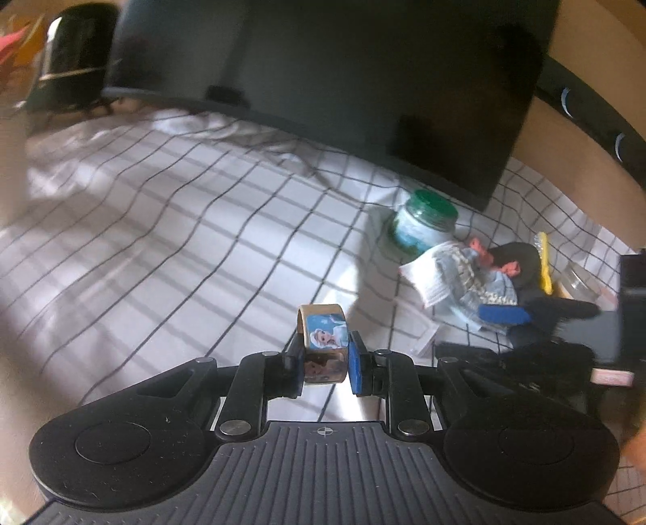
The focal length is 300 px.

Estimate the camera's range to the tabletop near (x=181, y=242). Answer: 27.8 centimetres
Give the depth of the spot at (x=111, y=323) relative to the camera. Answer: 19.0 centimetres
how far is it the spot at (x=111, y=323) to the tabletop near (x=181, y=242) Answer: 11.4 centimetres
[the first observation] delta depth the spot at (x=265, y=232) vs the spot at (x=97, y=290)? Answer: 9.0 centimetres
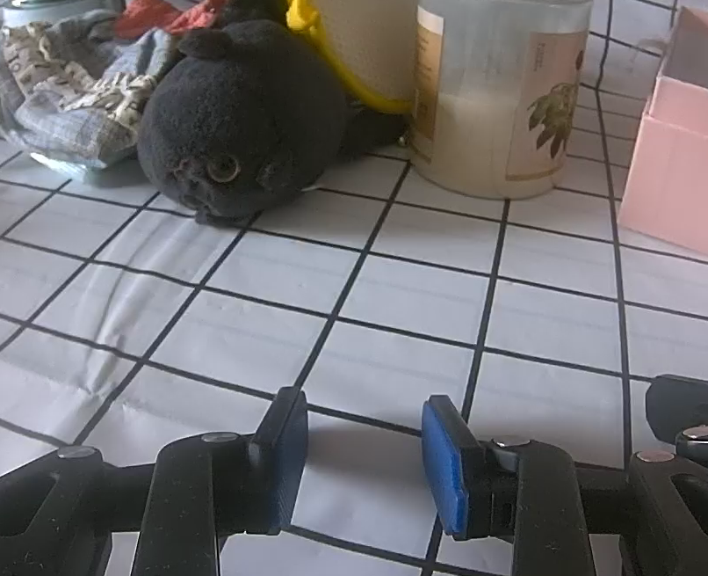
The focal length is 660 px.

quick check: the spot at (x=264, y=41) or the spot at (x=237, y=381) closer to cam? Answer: the spot at (x=237, y=381)
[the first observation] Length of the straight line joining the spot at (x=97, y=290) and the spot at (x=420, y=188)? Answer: 45.7 centimetres
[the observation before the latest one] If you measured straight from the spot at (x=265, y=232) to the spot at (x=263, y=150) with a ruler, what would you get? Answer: 21.5 centimetres
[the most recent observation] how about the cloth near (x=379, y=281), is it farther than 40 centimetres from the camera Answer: no
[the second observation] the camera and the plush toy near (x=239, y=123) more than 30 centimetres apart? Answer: no
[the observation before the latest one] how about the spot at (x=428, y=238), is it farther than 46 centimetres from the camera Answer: no
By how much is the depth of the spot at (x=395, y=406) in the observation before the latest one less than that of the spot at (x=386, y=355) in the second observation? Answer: 12.3 centimetres
